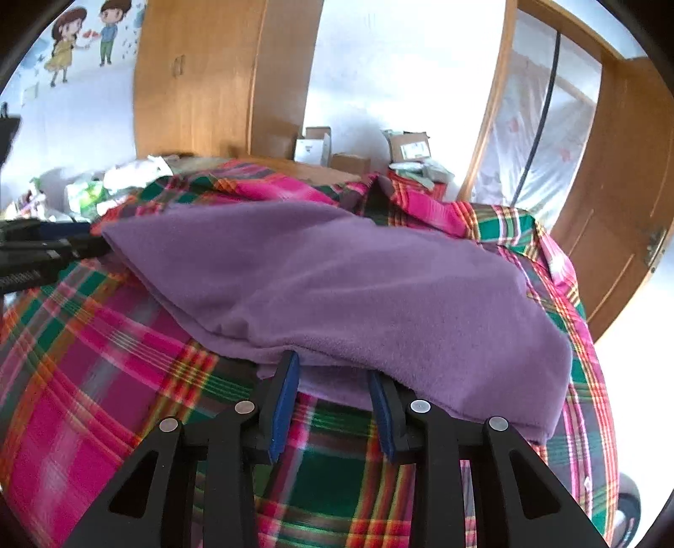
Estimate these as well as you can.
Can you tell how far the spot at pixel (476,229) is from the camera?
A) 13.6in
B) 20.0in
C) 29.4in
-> A)
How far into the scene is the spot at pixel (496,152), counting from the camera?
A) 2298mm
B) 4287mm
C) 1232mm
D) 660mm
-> C)
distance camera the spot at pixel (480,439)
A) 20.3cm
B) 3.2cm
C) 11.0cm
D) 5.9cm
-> D)
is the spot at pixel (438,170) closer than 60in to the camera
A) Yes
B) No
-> A)
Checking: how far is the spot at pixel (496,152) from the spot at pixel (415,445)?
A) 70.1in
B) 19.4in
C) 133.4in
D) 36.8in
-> A)
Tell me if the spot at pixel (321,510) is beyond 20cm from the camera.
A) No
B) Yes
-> A)
